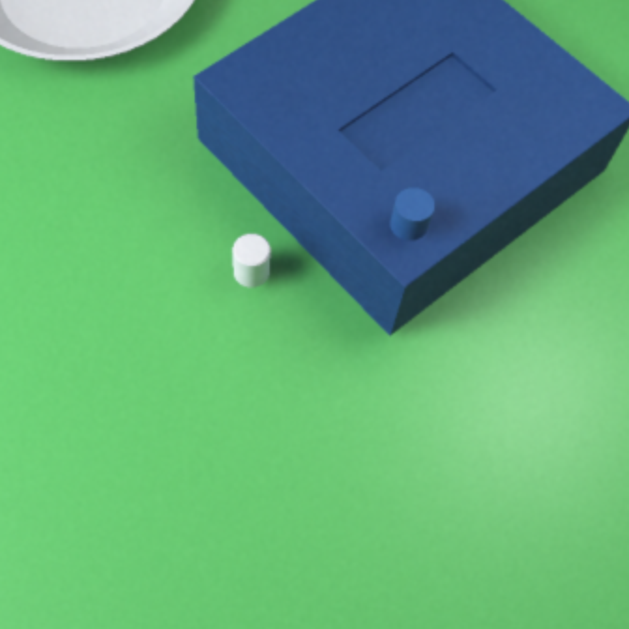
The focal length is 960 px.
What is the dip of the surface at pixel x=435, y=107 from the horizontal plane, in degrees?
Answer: Around 0°.
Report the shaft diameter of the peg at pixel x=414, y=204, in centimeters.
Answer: Around 2 cm.
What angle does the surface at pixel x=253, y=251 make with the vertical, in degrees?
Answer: Around 89°.
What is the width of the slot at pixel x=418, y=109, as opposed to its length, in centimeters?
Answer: Around 4 cm.
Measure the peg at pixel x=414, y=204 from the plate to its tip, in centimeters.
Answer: Around 2 cm.
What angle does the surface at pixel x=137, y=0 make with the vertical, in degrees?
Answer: Around 90°.
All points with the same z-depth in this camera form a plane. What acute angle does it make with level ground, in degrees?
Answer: Around 27°.
